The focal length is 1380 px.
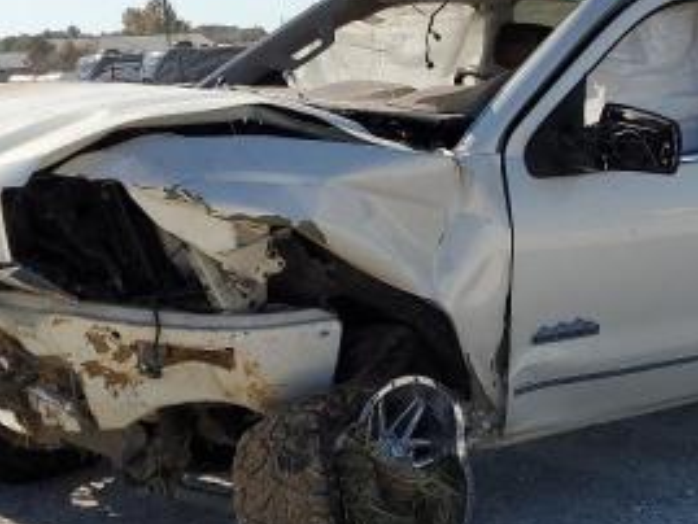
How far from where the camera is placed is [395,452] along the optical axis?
160 inches

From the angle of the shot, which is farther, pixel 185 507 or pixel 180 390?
pixel 185 507

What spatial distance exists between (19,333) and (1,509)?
1427mm

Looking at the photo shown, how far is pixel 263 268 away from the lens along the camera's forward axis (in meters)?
3.91

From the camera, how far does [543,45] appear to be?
4.50m

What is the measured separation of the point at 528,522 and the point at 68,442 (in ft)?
5.22

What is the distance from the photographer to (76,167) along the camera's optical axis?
384 centimetres

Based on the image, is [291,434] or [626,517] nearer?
[291,434]

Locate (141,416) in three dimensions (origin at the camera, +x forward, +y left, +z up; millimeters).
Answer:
(4003, 588, -442)

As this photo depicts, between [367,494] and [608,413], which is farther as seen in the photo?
[608,413]

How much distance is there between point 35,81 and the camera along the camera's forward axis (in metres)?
5.19

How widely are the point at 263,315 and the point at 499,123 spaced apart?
1.00 metres

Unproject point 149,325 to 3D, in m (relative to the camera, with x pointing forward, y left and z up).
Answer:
(3.87, 0.55, -0.18)

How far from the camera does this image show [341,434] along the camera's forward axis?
12.8 ft

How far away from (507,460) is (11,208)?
7.90ft

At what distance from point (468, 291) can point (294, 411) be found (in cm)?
67

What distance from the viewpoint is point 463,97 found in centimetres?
461

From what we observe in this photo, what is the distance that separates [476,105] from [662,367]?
1127mm

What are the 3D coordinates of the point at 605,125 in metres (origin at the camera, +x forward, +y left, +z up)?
(4.29, -0.81, 0.43)

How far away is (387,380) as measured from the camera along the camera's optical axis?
161 inches

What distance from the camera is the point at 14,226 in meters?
3.89
